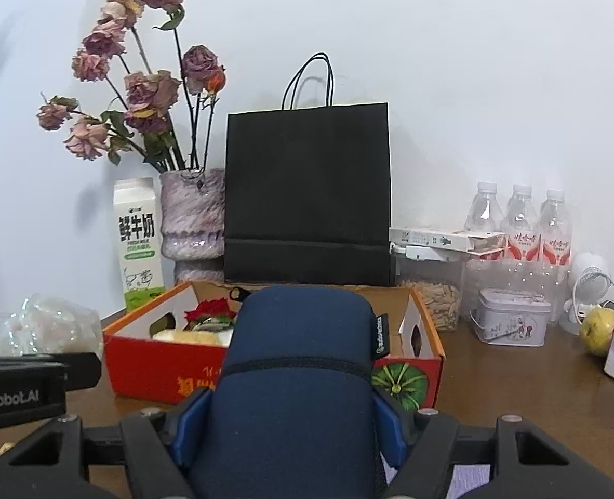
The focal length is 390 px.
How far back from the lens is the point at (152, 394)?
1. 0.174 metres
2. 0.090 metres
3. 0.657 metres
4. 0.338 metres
4
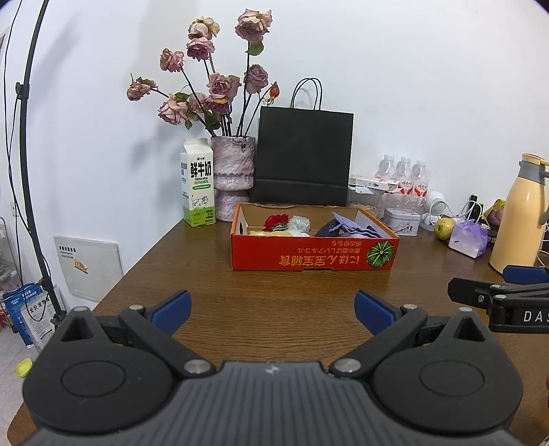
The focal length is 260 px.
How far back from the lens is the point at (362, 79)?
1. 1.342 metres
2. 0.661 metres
2
